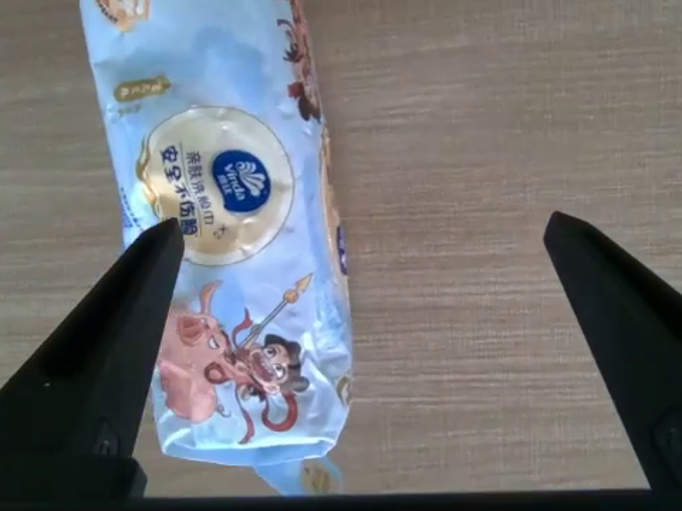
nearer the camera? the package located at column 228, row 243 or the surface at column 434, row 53 the package located at column 228, row 243
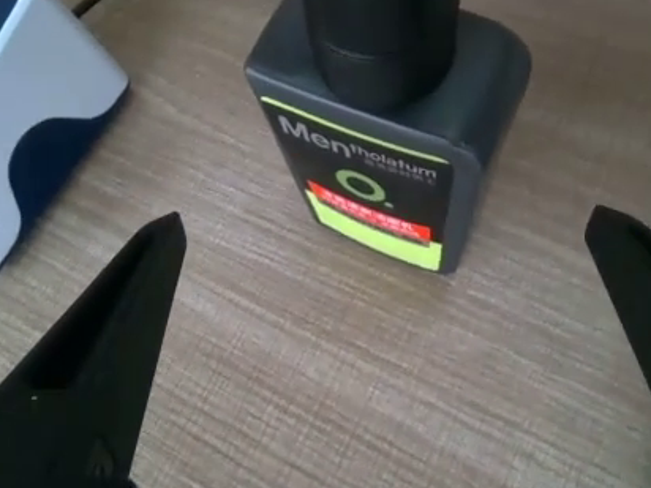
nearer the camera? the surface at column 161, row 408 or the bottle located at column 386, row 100 the bottle located at column 386, row 100
